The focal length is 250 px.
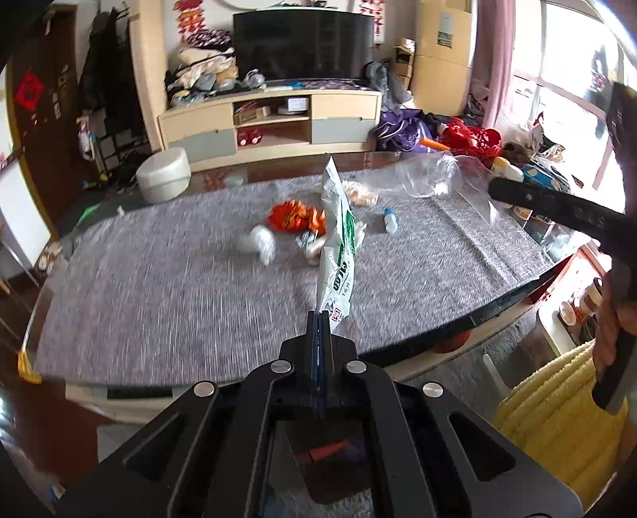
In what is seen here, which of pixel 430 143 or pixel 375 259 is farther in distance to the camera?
pixel 430 143

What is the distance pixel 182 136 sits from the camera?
1255 mm

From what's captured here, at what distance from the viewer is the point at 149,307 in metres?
0.274

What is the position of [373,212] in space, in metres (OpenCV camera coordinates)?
(0.097, -0.078, 0.427)

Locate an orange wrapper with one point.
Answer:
(290, 215)

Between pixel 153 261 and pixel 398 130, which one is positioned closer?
pixel 153 261

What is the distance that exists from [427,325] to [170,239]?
0.418m

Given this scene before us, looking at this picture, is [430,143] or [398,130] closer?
[430,143]

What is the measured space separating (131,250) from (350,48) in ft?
6.556

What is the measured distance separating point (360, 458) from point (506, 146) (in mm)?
916

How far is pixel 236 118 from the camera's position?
4.392 ft

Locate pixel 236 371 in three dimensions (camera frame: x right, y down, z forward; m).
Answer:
(-0.086, 0.119, 0.226)

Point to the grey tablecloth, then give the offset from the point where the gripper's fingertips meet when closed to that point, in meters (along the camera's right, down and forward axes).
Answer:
(159,287), offset (-0.231, 0.009, 0.169)

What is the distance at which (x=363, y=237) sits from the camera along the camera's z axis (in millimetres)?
377

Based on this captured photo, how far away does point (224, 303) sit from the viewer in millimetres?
287

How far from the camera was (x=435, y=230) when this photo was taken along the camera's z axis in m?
0.398

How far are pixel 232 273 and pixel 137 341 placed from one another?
16.6 cm

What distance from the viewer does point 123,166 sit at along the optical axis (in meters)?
1.434

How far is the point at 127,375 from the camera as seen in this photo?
20.1cm

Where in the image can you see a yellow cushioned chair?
[557, 398]

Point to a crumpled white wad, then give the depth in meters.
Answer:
[256, 243], 0.326 meters
